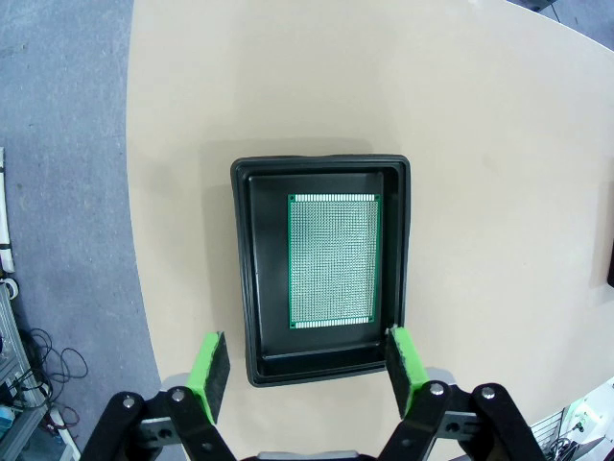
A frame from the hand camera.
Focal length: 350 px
I'd like to know the width of the shallow black plastic tray at (282,355). Use mm.
=> about 134 millimetres
